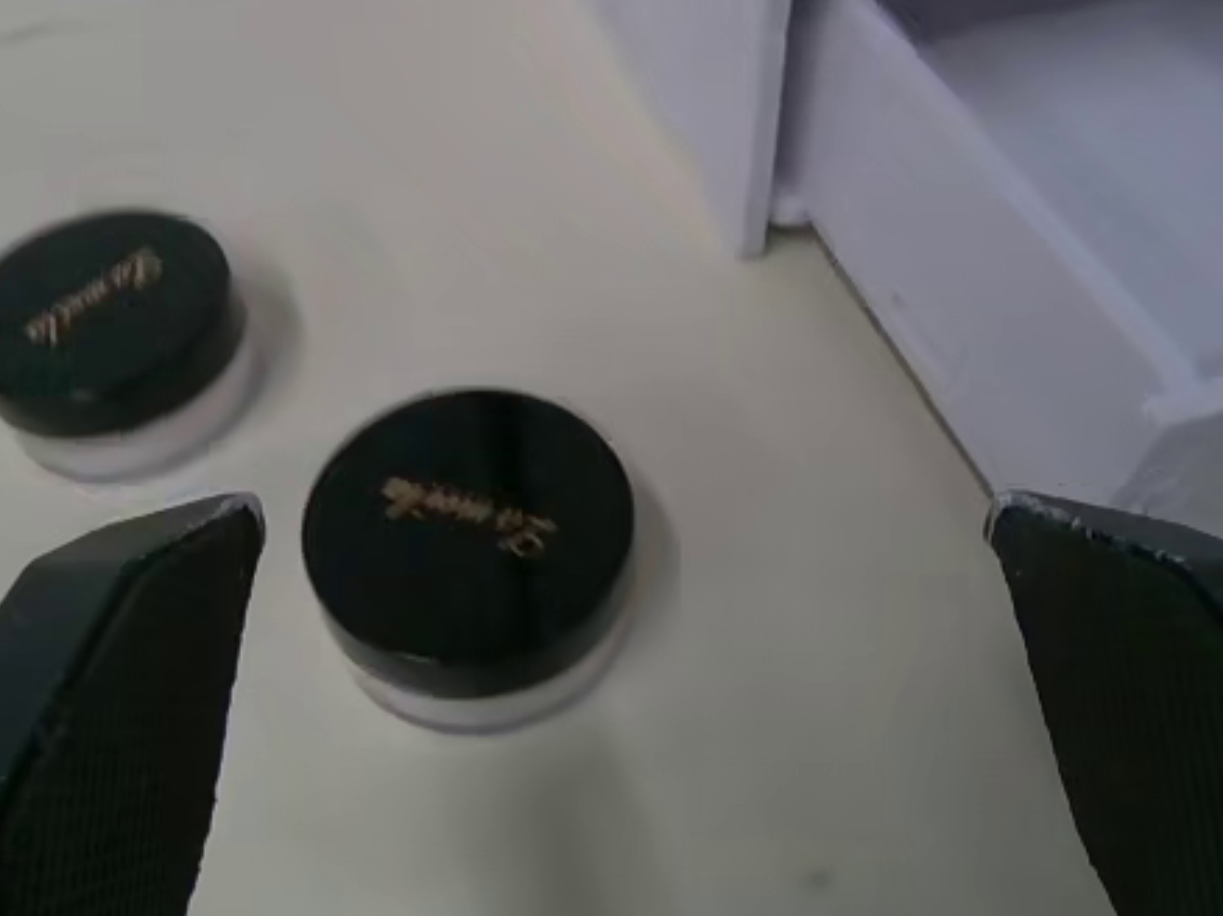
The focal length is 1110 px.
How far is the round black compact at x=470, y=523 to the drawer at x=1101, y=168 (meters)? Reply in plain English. The 3D distance between the round black compact at x=470, y=523 and the drawer at x=1101, y=168 comes to 0.152 m.
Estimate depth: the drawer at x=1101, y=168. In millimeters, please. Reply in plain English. Relative to the camera, the drawer at x=1101, y=168 sits at a depth of 224 mm.
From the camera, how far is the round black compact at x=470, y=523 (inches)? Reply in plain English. In this image, the depth of the round black compact at x=470, y=523 is roughly 6.9 in.
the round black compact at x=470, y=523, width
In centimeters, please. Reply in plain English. The round black compact at x=470, y=523 is approximately 5.1 cm in width.
